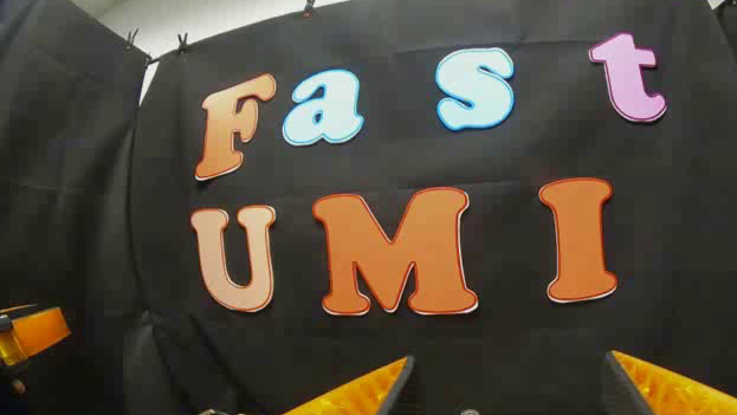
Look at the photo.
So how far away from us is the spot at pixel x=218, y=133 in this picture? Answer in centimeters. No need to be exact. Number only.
101
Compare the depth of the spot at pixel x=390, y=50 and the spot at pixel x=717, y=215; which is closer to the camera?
spot at pixel x=717, y=215
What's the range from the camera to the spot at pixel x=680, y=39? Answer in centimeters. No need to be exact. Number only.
71
